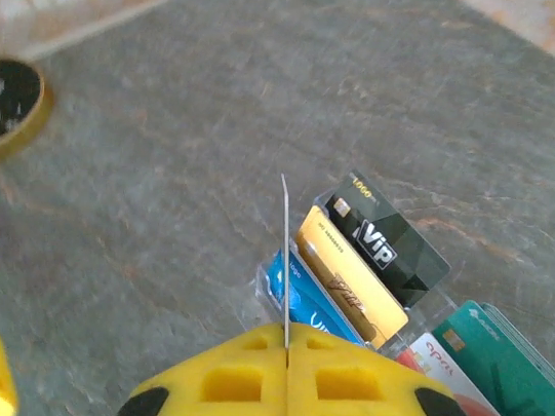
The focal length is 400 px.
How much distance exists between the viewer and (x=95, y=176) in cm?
40.1

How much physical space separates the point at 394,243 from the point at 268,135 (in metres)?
0.214

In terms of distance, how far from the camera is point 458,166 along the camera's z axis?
1.244ft

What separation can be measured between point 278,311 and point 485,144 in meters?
0.263

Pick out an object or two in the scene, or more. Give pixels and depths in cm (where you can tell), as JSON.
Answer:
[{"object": "thin held card", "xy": [284, 258]}, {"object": "black card", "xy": [389, 241], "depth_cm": 24.2}]

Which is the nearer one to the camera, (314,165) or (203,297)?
(203,297)

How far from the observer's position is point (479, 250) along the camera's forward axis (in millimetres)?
337

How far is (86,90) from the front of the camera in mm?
462

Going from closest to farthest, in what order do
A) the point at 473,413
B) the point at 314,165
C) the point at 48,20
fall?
1. the point at 473,413
2. the point at 314,165
3. the point at 48,20

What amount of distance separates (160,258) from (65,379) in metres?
0.112

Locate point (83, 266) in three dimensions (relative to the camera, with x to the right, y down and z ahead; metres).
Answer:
(-0.168, 0.051, 0.354)

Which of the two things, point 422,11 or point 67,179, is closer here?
point 67,179

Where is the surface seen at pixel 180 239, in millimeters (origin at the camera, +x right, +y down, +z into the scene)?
(-86, 28, 360)

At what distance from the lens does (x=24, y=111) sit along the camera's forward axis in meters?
0.424

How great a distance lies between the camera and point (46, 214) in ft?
1.256

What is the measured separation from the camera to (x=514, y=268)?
32.7cm

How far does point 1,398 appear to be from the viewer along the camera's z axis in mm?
180

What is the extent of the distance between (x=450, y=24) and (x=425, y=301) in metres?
0.361
